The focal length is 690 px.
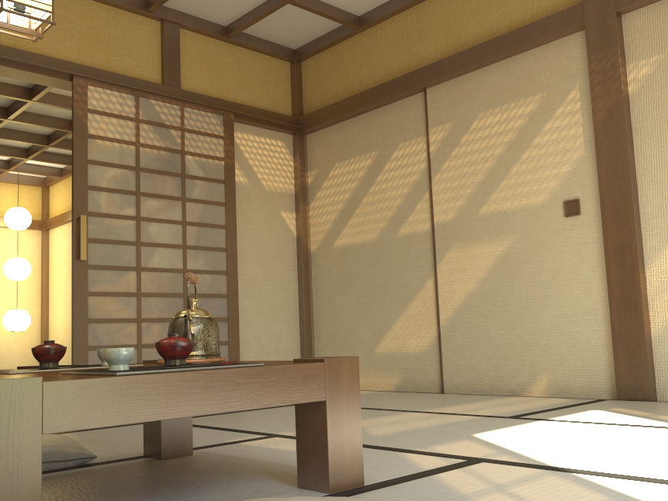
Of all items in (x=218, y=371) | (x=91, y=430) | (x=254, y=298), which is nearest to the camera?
(x=218, y=371)

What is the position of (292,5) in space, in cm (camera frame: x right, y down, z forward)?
(-32, -190, 538)

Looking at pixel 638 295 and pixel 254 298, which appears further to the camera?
pixel 254 298

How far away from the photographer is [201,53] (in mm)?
5550

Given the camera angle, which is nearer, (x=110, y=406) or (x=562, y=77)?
(x=110, y=406)

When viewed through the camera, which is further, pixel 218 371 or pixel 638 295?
pixel 638 295

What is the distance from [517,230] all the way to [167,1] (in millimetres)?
3101

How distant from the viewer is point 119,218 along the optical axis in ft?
15.6

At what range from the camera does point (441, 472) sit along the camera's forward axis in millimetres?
2007

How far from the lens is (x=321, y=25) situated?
226 inches

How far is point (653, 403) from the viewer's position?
3623 millimetres

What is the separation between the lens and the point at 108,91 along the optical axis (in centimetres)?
483

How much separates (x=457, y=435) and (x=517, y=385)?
184 centimetres

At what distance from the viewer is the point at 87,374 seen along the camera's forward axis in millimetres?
1575

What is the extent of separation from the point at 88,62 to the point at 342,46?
208 cm

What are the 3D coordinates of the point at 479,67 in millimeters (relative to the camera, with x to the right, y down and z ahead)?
(1001, -1260, 4771)

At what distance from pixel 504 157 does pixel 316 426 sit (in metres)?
3.22

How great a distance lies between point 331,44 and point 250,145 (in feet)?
3.62

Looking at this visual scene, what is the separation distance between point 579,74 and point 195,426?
10.0 feet

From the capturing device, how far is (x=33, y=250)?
10.2 m

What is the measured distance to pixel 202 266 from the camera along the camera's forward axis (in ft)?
17.0

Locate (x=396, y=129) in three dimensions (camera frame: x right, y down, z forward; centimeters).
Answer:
(49, -94, 537)

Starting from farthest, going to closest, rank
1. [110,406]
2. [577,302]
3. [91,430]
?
1. [577,302]
2. [91,430]
3. [110,406]
